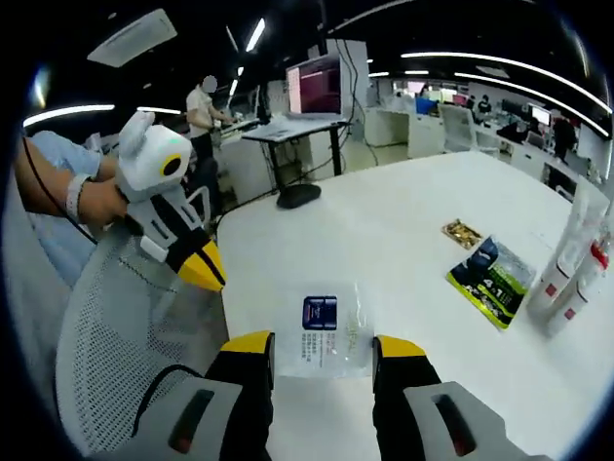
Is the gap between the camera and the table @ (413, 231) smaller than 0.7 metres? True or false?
true
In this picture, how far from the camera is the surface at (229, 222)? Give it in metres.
about 0.421 metres
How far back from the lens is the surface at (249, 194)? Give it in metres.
about 1.818 metres
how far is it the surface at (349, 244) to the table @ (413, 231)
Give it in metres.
about 0.113 metres
